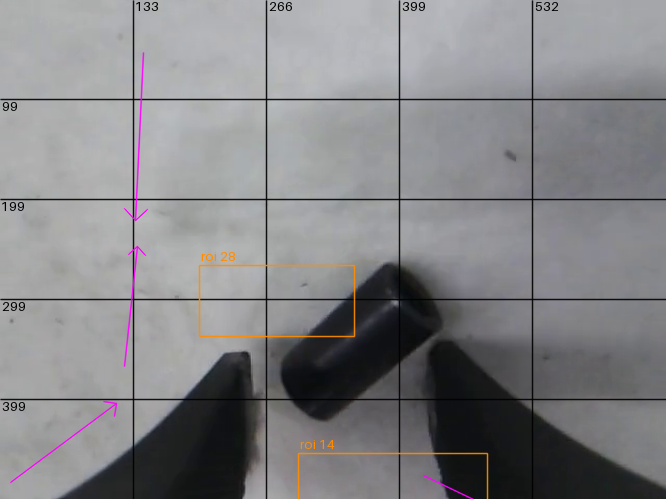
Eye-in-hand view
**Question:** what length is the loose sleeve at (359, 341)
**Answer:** 1.5 inches

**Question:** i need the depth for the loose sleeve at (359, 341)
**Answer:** 4.1 inches

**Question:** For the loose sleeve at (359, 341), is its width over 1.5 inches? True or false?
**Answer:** false

